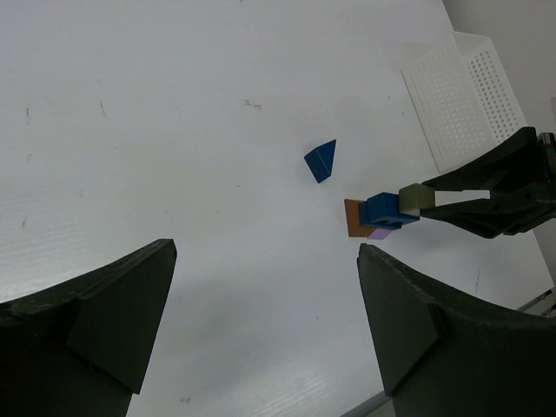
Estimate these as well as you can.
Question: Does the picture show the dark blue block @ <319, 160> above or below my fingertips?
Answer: above

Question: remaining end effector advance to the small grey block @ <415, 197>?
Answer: 174 mm

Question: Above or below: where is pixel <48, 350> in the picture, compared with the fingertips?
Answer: below

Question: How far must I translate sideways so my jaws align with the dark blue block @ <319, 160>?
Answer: right: 56 mm

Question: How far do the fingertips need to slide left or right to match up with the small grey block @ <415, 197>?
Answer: right: 159 mm

